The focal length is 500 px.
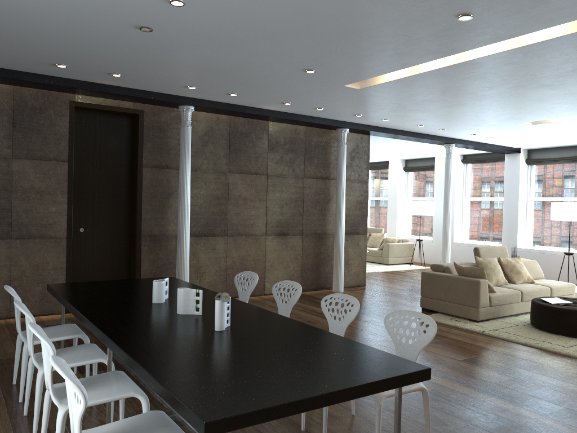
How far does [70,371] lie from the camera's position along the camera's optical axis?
6.60ft

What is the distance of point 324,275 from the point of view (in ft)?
29.7

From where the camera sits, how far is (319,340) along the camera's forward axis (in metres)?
2.87

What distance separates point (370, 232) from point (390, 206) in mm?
1080

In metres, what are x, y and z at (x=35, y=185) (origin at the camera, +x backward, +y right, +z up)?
(-6.36, -3.22, 0.40)

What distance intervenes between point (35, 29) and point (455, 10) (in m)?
3.54

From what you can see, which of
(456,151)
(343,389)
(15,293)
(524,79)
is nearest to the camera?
(343,389)

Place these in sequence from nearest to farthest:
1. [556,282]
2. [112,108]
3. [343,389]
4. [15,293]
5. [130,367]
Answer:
1. [343,389]
2. [130,367]
3. [15,293]
4. [112,108]
5. [556,282]

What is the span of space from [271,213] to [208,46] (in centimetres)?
397

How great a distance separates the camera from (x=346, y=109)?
7578 millimetres

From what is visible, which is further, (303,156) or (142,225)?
(303,156)

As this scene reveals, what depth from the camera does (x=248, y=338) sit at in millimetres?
2874

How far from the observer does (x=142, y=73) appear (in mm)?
5813

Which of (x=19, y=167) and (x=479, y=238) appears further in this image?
(x=479, y=238)

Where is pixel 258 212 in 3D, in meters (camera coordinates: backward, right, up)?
(-8.22, -0.50, 0.07)

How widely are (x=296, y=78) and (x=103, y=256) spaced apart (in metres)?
3.69

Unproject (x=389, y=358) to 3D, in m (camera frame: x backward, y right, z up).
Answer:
(-2.56, 0.51, -0.73)

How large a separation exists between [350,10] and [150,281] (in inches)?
120

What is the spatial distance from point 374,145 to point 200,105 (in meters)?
5.79

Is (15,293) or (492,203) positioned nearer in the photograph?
(15,293)

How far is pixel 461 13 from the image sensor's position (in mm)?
3803

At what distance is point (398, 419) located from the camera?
244 centimetres

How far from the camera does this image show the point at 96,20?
4.14 meters
